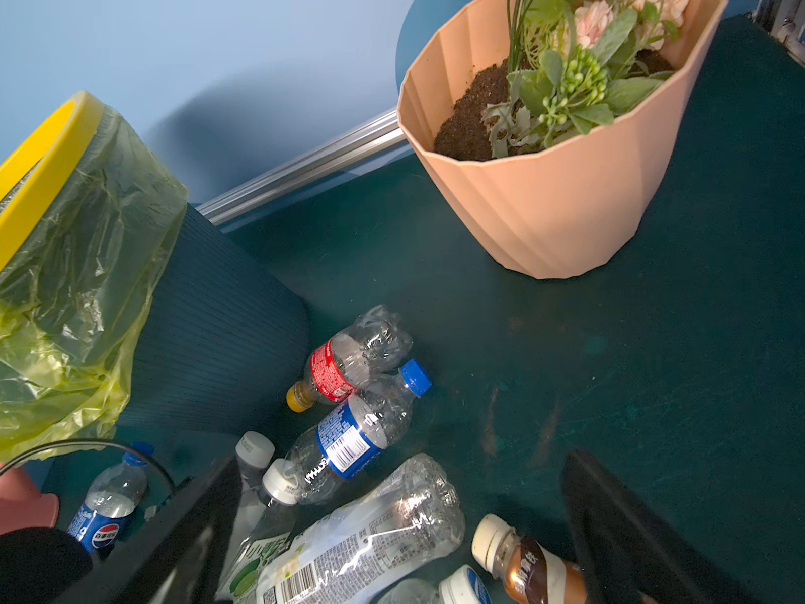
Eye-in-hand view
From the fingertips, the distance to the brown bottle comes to twenty centimetres.
